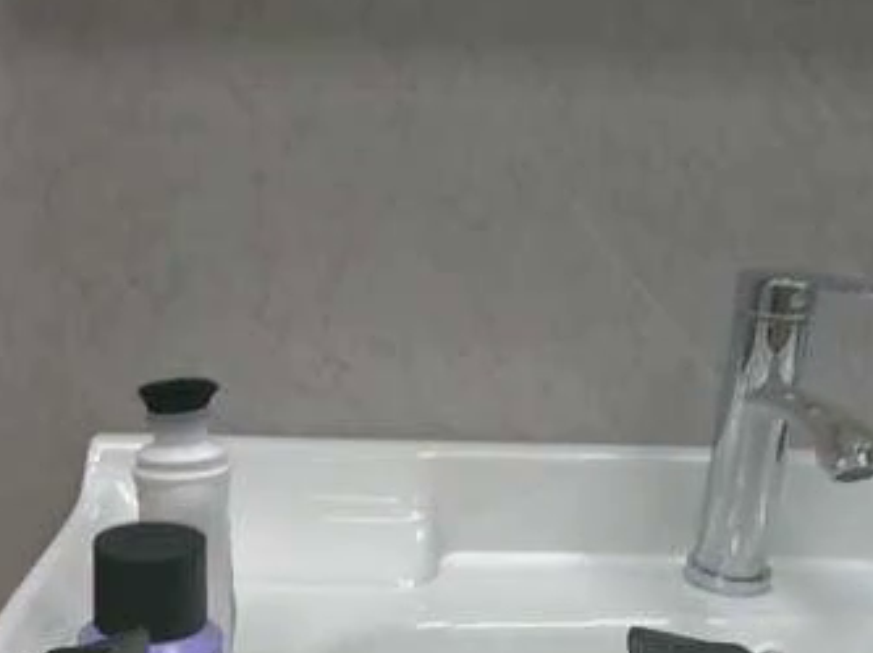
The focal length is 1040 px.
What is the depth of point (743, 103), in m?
0.64
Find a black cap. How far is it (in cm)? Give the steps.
Pixel: (150, 562)
Edges: (95, 582), (205, 582)
Size in the image = 205 - 95 = 110 px
Actual size ≈ 3.2 cm
Depth = focal length × actual size / size in the image = 1040 × 3.2 / 110 = 30.3 cm
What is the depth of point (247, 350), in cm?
65.5
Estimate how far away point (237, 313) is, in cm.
65.0
